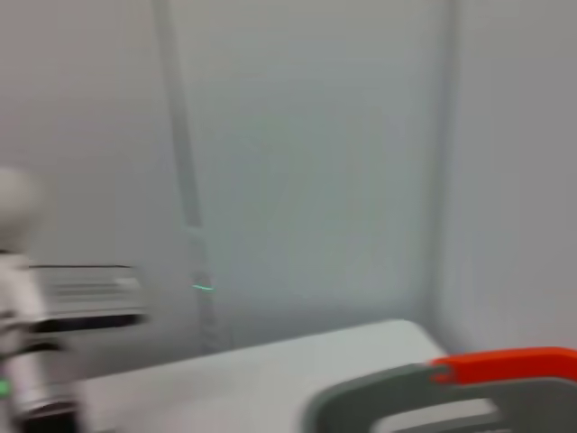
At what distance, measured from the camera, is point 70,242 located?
657mm

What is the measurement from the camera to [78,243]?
2.167 feet

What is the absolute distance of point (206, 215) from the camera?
0.69 metres

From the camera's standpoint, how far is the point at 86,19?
21.96 inches

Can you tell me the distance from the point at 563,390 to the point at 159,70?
19.54 inches

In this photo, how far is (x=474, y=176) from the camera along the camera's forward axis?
25.94 inches

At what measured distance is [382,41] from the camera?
2.104ft

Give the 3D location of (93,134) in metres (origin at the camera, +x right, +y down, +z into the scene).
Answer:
(-0.223, -0.095, 0.611)

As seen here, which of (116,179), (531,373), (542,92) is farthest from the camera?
(116,179)

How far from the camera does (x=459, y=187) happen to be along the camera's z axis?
0.69m

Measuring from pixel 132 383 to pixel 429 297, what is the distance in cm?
44.4

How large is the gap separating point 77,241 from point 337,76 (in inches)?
14.50

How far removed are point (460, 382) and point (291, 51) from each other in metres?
0.39

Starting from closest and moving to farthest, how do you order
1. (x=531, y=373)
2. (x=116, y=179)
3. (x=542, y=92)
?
(x=531, y=373) → (x=542, y=92) → (x=116, y=179)

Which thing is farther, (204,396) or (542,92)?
(204,396)

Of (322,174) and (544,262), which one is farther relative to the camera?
(322,174)

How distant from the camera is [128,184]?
2.125 feet

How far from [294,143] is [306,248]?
0.16m

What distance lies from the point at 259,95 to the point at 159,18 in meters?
0.14

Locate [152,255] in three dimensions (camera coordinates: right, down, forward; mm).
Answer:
(-180, 46, 697)

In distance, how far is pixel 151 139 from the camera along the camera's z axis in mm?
631

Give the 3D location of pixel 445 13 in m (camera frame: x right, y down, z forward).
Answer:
(0.178, -0.241, 0.645)
